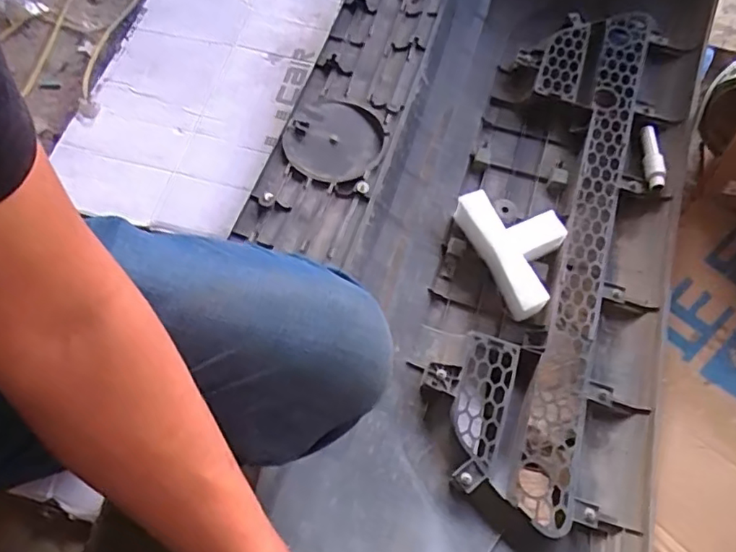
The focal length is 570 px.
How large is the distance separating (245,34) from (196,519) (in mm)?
837

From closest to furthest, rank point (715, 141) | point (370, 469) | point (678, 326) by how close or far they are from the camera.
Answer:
point (370, 469), point (678, 326), point (715, 141)

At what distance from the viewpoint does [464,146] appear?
2.826 feet

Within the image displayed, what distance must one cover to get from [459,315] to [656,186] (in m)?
0.352

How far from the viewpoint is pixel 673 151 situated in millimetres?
849

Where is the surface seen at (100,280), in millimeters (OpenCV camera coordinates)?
(-157, 3, 334)

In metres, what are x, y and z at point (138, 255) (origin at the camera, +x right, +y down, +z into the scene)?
(-0.170, -0.015, 0.422)

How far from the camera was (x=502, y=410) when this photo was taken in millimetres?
667

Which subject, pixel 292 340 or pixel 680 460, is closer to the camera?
pixel 292 340

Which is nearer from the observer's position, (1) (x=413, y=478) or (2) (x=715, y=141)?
(1) (x=413, y=478)

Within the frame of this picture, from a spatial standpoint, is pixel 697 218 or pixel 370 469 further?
pixel 697 218

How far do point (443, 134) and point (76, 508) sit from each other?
0.692 meters

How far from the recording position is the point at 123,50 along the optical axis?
94.6 centimetres

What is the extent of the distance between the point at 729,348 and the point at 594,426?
21.9 cm

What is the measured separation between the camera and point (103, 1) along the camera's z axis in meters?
1.057

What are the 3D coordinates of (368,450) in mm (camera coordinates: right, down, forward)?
(0, 198, 647)

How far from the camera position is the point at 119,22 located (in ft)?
3.341

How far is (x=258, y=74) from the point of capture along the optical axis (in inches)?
37.09

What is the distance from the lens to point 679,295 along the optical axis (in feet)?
2.552

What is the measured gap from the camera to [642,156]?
2.729 feet

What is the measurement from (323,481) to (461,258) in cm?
35.2

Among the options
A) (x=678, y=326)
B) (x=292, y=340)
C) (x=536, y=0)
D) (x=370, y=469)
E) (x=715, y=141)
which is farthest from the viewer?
(x=536, y=0)

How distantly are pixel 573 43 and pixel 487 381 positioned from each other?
0.581 m
